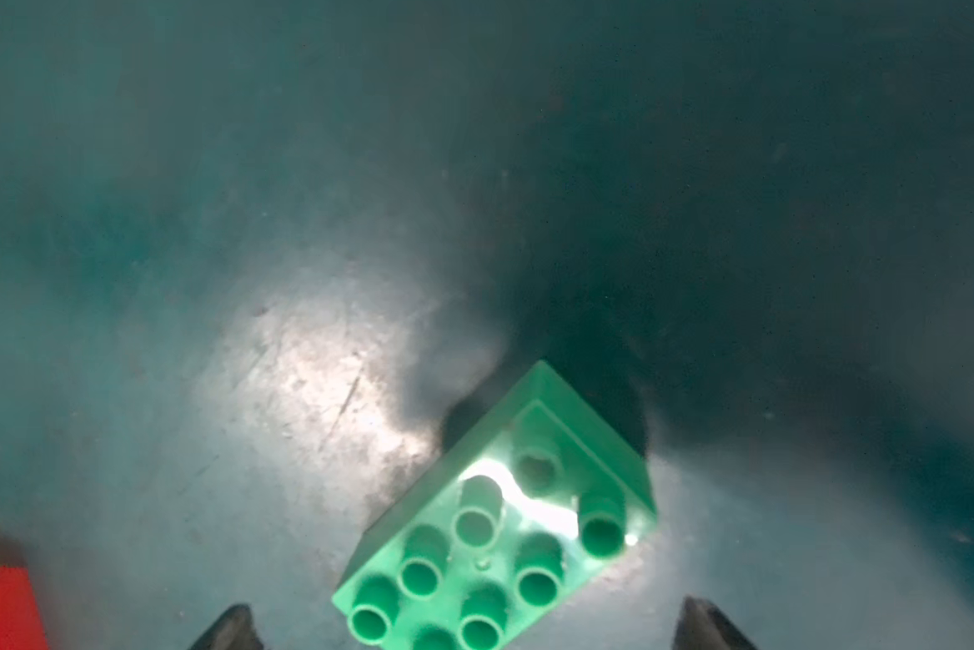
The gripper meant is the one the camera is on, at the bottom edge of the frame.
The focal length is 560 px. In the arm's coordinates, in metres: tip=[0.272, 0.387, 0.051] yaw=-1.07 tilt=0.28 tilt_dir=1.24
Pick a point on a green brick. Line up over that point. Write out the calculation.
Green brick: pixel (528, 508)
Going straight down, the gripper lands at: (469, 579)
Gap right in the image ≈ 0.011 m
Gap up in the image ≈ 0.016 m
Image right, in the arm's axes = (cos(yaw), sin(yaw)) = (cos(-1.07), sin(-1.07)) = (0.480, -0.877)
Image up, in the arm's axes = (-sin(yaw), cos(yaw)) = (0.877, 0.480)
Move = gap right × image right + gap up × image up = 0.011 × (0.480, -0.877) + 0.016 × (0.877, 0.480) = (0.019, -0.002) m
Goal = tip + move = (0.272, 0.387) + (0.019, -0.002) = (0.291, 0.385) m
Length of the move = √(0.019² + (-0.002)²) = 0.019 m
Lined up to begin with (within 0.02 m)? 0.019 < 0.02, so yes
